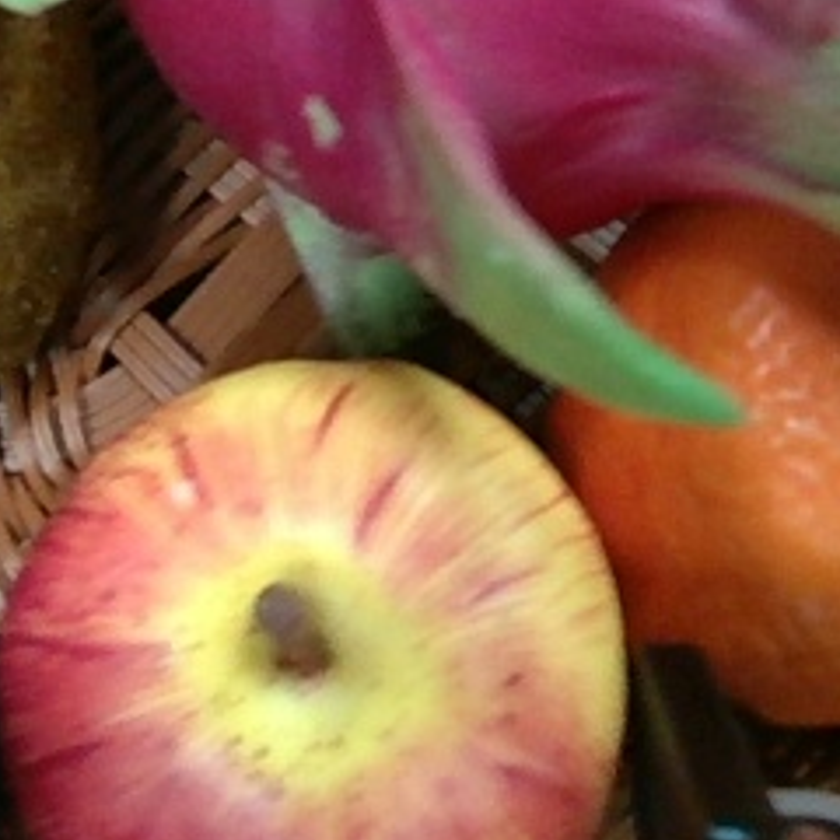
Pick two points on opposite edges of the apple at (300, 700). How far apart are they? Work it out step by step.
Physical size: about 6.5 cm
Edges: (2, 724), (623, 676)
Size in the image = sqrt((623 - 2)^2 + (724 - 676)^2) = 623 px
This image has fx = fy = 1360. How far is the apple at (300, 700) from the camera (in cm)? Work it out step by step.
Distance from the camera = focal length * physical size / size in the image = 1360 * 6.5 / 623 = 14.2 cm
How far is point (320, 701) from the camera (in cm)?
13.3
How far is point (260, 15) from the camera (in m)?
0.145
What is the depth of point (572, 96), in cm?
14.3
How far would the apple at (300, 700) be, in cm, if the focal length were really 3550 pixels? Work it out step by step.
Distance from the camera = focal length * physical size / size in the image = 3550 * 6.5 / 623 = 37.0 cm
